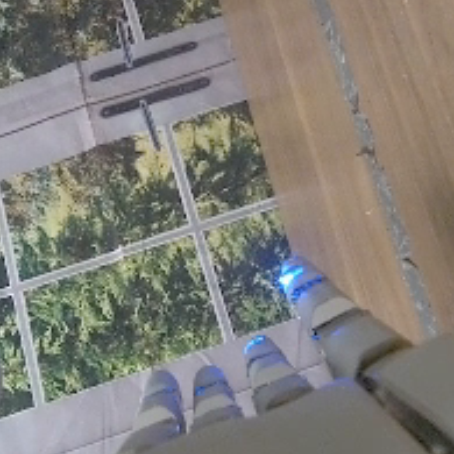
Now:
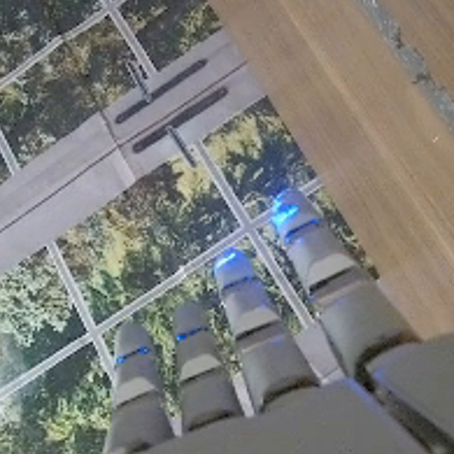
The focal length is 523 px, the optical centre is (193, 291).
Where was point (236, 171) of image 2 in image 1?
[198, 166]
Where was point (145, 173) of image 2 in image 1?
[107, 141]
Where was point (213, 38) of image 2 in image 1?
[209, 23]
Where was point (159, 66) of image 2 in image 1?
[148, 34]
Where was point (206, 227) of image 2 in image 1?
[154, 214]
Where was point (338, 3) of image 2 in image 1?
[315, 43]
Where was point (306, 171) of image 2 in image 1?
[265, 187]
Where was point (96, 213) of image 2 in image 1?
[48, 166]
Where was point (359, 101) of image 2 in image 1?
[316, 144]
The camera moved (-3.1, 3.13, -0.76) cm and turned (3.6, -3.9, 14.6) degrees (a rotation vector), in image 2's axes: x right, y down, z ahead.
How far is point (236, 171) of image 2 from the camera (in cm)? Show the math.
Match in image 1: (198, 166)
Lens distortion: small, but non-square pixels can throw off triangulation
Depth by eye ≈ 57.2 cm
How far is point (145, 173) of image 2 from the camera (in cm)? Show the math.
Match in image 1: (107, 141)
Lens distortion: small, but non-square pixels can throw off triangulation
Depth by eye ≈ 59.1 cm
